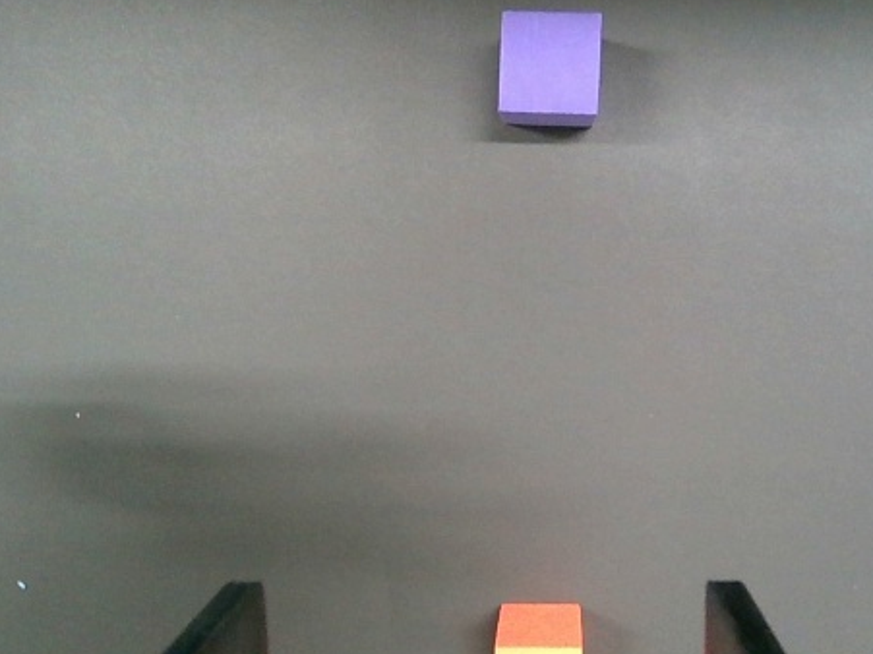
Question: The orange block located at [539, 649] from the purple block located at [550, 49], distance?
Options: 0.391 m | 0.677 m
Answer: 0.391 m

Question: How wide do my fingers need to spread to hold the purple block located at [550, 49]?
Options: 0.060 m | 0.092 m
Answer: 0.060 m

